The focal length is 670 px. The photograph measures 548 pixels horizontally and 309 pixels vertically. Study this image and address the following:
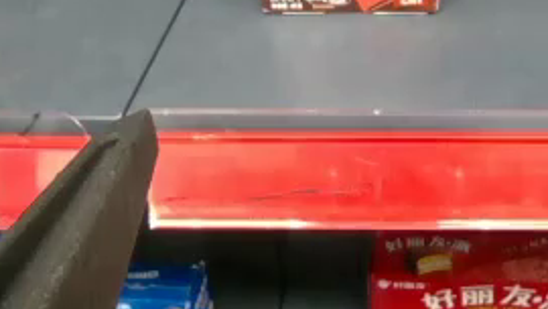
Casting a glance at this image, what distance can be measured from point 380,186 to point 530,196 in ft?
0.193

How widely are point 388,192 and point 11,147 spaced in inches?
5.83

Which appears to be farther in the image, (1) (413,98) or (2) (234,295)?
(2) (234,295)

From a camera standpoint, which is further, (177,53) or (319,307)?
(319,307)

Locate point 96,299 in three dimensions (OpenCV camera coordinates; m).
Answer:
(-0.025, 0.021, 0.100)

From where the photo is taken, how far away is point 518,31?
0.963 ft

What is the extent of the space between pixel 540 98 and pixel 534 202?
42 mm

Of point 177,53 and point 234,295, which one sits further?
point 234,295

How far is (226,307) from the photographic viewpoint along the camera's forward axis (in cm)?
65.5

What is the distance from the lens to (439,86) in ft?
0.879

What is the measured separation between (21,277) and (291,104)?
0.187m

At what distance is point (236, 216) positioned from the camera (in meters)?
0.272

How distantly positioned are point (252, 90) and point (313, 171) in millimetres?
44

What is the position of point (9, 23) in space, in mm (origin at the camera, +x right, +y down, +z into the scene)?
(-125, -63, 340)

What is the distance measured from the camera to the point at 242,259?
68.9cm

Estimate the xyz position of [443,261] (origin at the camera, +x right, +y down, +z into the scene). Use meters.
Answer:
(0.145, 0.091, 0.554)

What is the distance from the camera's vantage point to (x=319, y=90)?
0.902ft

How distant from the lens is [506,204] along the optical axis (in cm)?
25.3

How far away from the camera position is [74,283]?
0.093 m

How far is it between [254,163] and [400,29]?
9.8 cm

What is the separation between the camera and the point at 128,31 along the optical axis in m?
0.324
